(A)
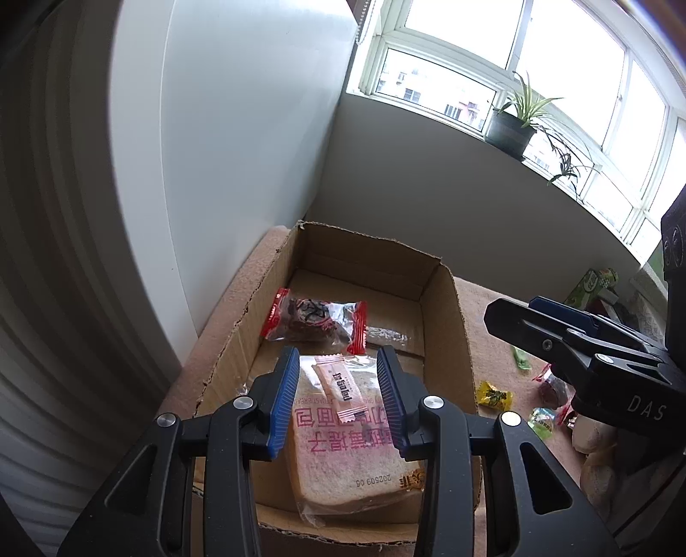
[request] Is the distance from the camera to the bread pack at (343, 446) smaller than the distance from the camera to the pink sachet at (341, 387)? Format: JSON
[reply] {"value": true}
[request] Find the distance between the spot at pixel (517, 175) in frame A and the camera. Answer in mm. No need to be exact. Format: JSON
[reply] {"value_mm": 594}
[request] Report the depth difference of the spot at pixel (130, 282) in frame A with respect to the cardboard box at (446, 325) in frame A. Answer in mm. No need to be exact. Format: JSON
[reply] {"value_mm": -112}
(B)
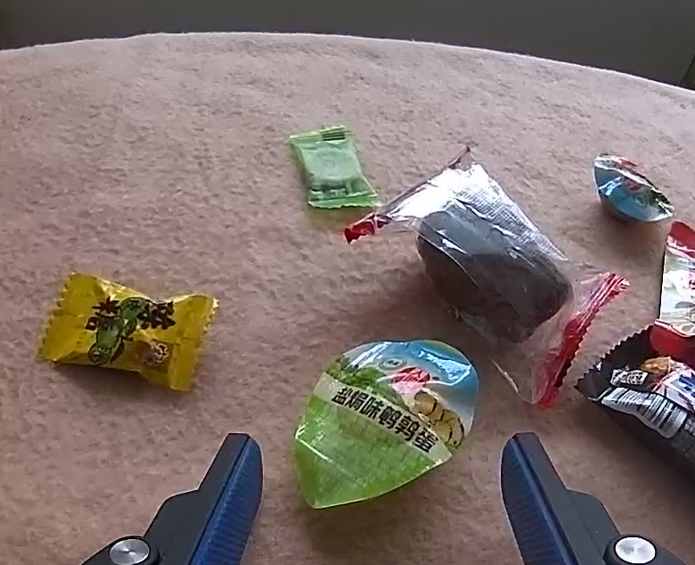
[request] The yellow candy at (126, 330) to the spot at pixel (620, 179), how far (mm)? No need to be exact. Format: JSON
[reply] {"value_mm": 189}
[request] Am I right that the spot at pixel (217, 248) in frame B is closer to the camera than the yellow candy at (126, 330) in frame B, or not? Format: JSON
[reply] {"value": false}
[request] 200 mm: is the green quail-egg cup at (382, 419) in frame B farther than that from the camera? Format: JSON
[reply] {"value": false}
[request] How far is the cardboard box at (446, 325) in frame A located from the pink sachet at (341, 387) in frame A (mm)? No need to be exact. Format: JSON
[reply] {"value_mm": 124}
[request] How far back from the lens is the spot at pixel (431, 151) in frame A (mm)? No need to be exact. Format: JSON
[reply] {"value_mm": 617}
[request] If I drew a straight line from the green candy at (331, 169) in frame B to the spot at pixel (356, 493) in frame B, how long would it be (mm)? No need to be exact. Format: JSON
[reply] {"value_mm": 121}
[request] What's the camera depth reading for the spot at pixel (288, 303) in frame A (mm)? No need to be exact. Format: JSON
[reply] {"value_mm": 228}
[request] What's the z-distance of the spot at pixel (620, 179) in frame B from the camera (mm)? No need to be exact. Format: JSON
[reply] {"value_mm": 202}
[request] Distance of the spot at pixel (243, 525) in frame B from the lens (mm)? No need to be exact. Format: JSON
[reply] {"value_mm": 100}
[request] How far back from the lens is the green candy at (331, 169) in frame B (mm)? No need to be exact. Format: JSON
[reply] {"value_mm": 196}
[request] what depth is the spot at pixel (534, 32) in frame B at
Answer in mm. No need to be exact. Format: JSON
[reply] {"value_mm": 732}
